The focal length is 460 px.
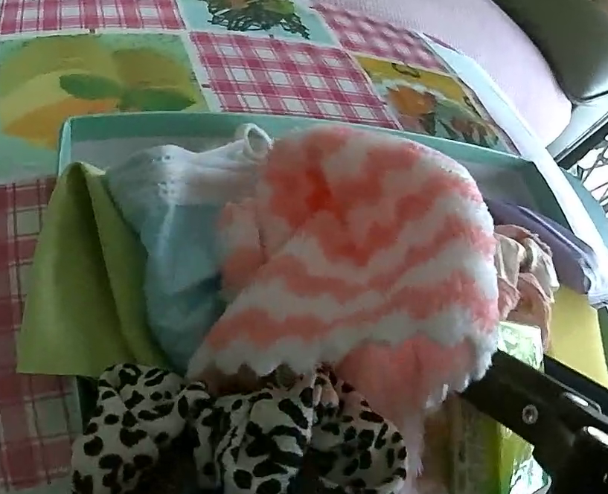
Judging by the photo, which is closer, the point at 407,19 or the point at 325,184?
the point at 325,184

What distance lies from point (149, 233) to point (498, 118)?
0.37m

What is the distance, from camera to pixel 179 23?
0.27 metres

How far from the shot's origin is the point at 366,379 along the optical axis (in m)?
0.11

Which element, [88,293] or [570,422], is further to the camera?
[88,293]

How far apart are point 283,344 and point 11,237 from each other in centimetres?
11.9

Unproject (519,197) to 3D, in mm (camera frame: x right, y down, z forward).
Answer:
(152, -41, 299)

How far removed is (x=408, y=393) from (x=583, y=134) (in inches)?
41.01

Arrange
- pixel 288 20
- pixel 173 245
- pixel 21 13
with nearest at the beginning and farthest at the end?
1. pixel 173 245
2. pixel 21 13
3. pixel 288 20

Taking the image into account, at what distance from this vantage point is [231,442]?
92 millimetres

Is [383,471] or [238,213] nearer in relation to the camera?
[383,471]

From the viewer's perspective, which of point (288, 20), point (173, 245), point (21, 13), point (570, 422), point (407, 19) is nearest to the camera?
point (570, 422)

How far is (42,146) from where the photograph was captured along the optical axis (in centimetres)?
17.9

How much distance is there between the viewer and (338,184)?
0.14 m

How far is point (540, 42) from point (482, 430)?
0.88 meters

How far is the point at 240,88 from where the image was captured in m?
0.26

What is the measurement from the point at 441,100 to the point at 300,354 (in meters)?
0.31

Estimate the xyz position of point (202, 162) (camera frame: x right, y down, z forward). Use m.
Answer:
(-0.030, -0.026, 0.136)

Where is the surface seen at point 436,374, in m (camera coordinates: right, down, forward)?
(0.034, 0.031, 0.109)

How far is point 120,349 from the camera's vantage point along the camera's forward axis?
0.12 m

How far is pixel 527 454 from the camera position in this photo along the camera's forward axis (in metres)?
0.13

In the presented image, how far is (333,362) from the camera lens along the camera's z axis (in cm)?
11.0

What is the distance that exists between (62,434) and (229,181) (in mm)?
98
